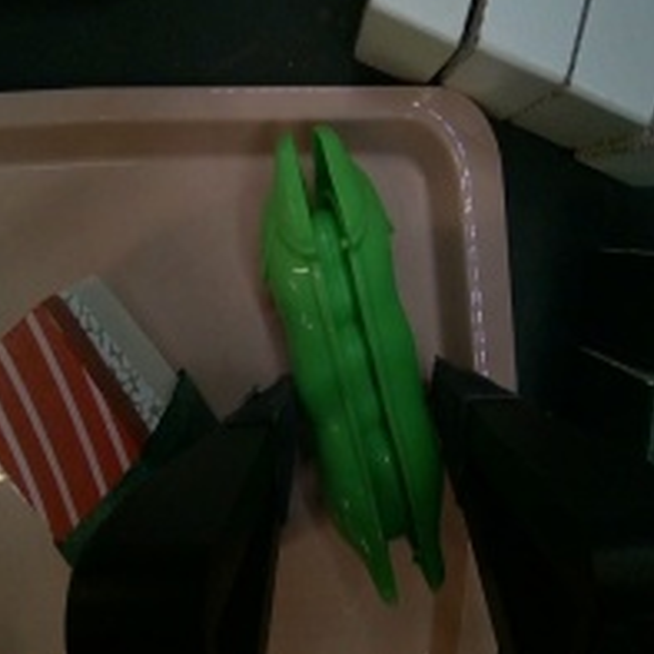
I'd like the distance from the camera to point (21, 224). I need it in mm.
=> 145 millimeters
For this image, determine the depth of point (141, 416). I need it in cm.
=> 11.8 centimeters
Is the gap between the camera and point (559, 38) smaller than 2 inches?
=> no
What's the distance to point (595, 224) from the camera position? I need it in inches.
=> 6.1 inches
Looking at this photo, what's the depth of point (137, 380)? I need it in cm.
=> 12.4 centimeters
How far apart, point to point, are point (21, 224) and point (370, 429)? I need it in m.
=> 0.104 meters
